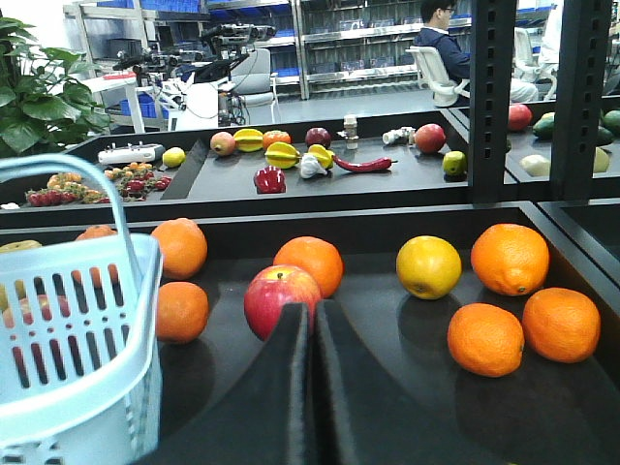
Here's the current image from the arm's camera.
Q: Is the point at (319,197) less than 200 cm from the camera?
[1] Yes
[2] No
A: 1
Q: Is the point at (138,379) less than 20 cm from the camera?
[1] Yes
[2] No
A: 2
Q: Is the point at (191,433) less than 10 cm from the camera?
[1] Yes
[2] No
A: 1
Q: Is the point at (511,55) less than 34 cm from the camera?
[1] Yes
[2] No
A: 2
